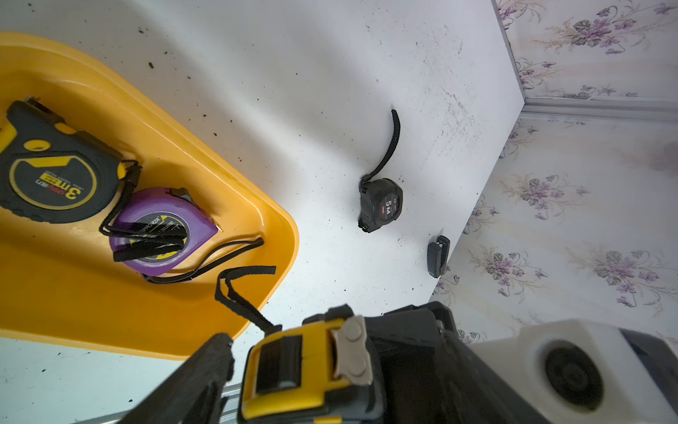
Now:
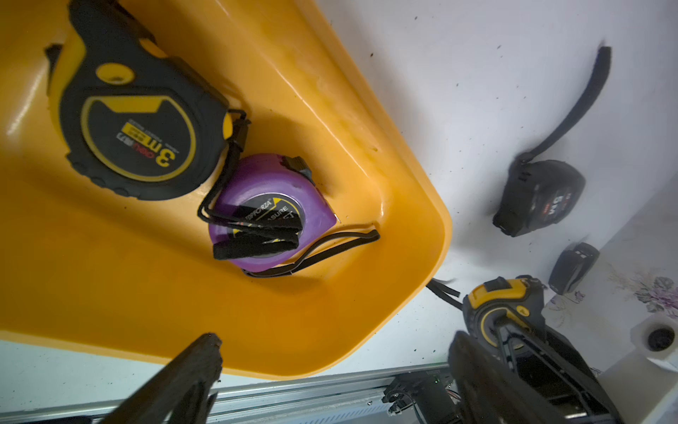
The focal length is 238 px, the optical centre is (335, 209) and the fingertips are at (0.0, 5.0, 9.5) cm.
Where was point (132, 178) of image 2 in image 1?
[46, 208]
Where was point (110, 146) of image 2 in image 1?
[30, 188]
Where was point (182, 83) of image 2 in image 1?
[85, 148]
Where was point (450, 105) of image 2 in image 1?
[298, 147]
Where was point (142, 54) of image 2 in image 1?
[56, 133]
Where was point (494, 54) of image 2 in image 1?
[320, 116]
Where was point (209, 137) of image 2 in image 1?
[107, 179]
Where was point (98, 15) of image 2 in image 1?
[26, 114]
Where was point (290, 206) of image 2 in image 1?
[176, 221]
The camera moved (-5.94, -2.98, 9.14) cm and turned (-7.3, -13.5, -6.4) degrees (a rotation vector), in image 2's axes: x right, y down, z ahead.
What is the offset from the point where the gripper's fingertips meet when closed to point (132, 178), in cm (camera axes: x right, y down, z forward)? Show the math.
Match in image 1: (46, 208)
Lens distortion: small
Without the rotation = (46, 208) rotated by (7.3, 13.5, 6.4) degrees = (155, 157)
Disparity in x = 155 − 132 = 23 px
Pixels from centre = 155 − 335 = -180 px
Depth = (focal length × move right − pixels from centre × move ahead) / disparity = (238 × (-5.94) − (-180) × 9.14) / 23 = (-1413.72 − (-1645.2)) / 23 = 231.48 / 23 = 10.1 cm
Right of the camera ≈ -8.6 cm
Down from the camera ≈ -1.2 cm
From the fingertips = (right, down, depth) − fingertips = (-8.6, -1.2, 10.1) − (0.0, 5.0, 9.5) = (-8.6, -6.2, 0.6) cm
If I closed now, would that point be between the fingertips? no
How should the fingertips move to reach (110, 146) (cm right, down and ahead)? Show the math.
Match in image 1: (30, 188)
Lens distortion: small
Without the rotation = (30, 188) rotated by (7.3, 13.5, 6.4) degrees = (145, 140)
Disparity in x = 145 − 110 = 35 px
Pixels from centre = 145 − 335 = -190 px
Depth = (focal length × move right − pixels from centre × move ahead) / disparity = (238 × (-5.94) − (-190) × 9.14) / 35 = (-1413.72 − (-1736.6)) / 35 = 322.88 / 35 = 9.2 cm
Right of the camera ≈ -8.8 cm
Down from the camera ≈ -2.2 cm
From the fingertips = (right, down, depth) − fingertips = (-8.8, -2.2, 9.2) − (0.0, 5.0, 9.5) = (-8.8, -7.2, -0.3) cm
If I closed now, would that point be between the fingertips? no
